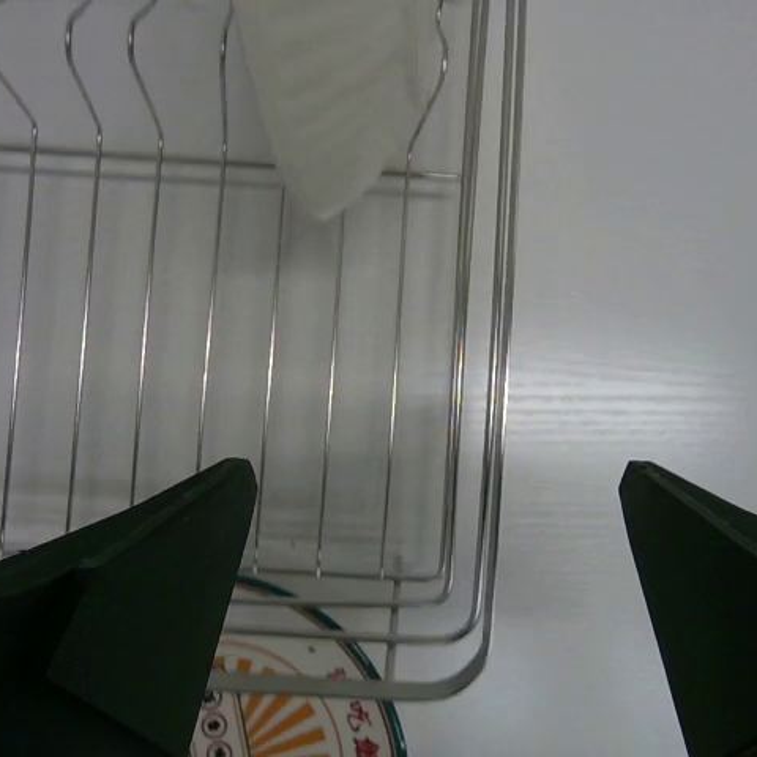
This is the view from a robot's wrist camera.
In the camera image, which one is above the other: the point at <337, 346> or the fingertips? the point at <337, 346>
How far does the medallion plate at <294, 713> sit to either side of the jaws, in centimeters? left 7.1 centimeters
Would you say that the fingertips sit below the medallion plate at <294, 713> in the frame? no
